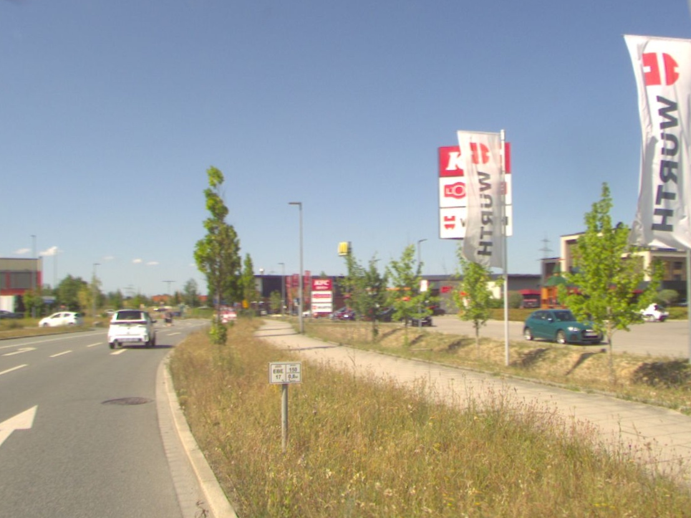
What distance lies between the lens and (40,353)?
19133mm

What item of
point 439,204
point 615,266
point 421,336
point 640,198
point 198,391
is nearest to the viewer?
point 198,391

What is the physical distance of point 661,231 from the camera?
1187 cm

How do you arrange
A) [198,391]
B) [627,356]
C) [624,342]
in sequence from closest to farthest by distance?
1. [198,391]
2. [627,356]
3. [624,342]

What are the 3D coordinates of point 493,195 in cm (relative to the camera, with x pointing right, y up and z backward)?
(437, 179, -1843)

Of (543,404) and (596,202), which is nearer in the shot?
(543,404)

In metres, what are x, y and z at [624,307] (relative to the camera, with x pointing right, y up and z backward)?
(6.71, -1.14, -15.01)

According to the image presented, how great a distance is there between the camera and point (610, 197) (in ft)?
52.0

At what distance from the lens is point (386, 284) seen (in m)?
35.9

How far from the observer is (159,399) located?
9676 mm

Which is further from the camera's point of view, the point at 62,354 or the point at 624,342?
the point at 624,342

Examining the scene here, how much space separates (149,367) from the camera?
15038 mm

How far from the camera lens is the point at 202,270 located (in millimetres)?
18864

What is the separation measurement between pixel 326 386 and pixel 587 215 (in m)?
10.5

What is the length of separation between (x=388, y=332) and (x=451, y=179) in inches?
1268

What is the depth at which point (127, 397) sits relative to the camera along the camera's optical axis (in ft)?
32.7

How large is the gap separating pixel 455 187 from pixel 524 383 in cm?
6399

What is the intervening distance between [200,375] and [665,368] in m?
13.7

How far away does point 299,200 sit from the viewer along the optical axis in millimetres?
34717

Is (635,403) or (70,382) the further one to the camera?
(70,382)

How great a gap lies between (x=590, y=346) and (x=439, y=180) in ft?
171

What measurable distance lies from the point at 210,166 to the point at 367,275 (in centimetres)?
1830

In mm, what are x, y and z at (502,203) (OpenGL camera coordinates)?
(4684, 1593, -18692)
